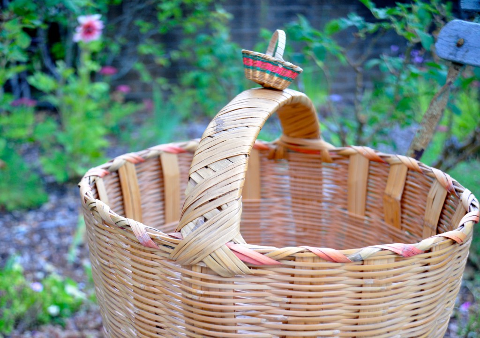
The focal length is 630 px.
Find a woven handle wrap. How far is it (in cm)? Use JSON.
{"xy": [230, 172], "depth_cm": 56.6}
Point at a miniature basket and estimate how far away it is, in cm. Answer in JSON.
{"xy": [271, 64], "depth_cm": 63.5}
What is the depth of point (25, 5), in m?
0.810
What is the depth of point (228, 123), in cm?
59.7
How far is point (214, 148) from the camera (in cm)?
58.2
